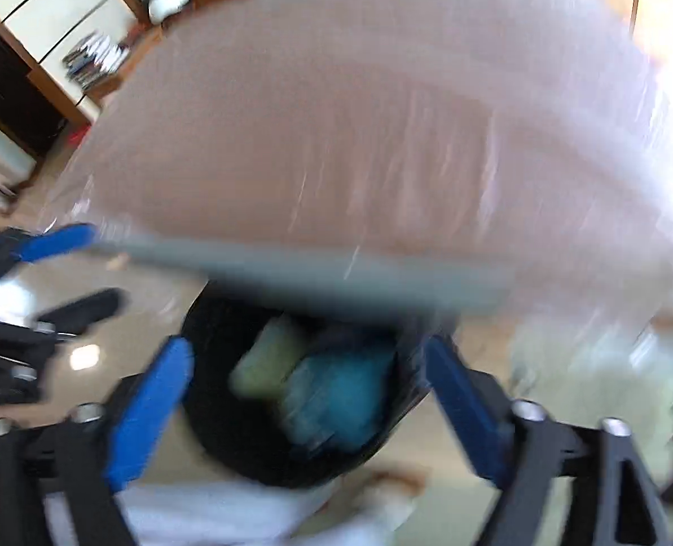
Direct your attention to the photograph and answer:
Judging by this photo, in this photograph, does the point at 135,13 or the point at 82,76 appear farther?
the point at 135,13

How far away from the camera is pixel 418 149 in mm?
208

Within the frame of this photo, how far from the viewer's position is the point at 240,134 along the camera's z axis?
0.26 metres

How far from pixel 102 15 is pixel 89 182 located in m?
2.16

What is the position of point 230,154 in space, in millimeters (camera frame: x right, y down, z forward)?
(-83, -93, 253)

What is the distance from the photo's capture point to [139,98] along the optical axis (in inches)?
14.31

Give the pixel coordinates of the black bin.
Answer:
[235,414]

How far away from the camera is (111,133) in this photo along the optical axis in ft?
1.13

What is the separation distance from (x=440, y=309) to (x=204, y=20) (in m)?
0.59

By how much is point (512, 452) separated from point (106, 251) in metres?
0.28

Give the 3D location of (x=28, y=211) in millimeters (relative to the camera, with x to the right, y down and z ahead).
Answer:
(-2604, -487, 2053)

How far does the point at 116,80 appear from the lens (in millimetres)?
1356

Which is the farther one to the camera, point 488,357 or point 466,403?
point 488,357

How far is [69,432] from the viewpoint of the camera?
58mm

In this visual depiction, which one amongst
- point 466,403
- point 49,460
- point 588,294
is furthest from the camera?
point 588,294

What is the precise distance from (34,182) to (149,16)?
194.1 centimetres

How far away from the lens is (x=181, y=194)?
0.823 feet

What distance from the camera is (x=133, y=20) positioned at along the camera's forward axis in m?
1.58
